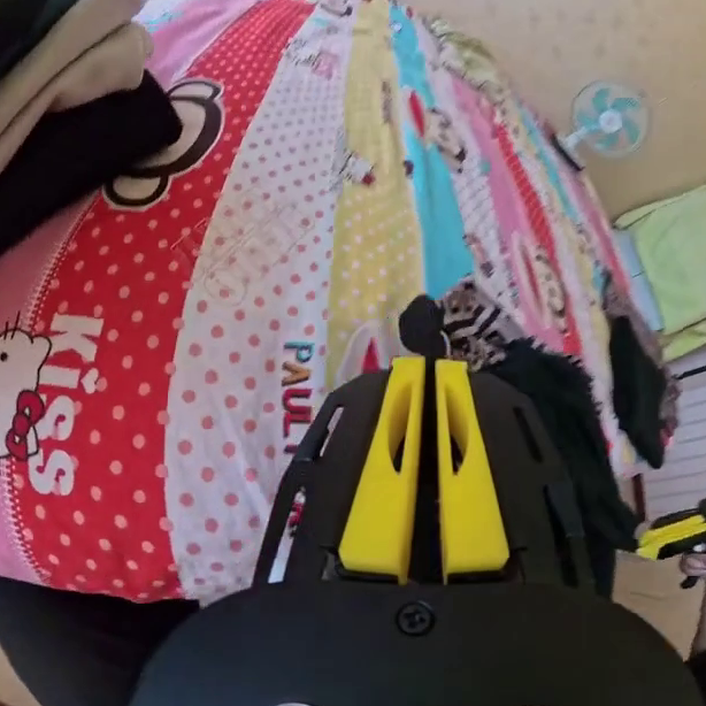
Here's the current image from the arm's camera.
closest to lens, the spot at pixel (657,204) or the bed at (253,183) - the bed at (253,183)
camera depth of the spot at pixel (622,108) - 38 in
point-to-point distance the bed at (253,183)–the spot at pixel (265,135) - 4 in
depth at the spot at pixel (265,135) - 14 in
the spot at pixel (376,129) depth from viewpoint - 19 in
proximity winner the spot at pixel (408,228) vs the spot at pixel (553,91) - the spot at pixel (408,228)
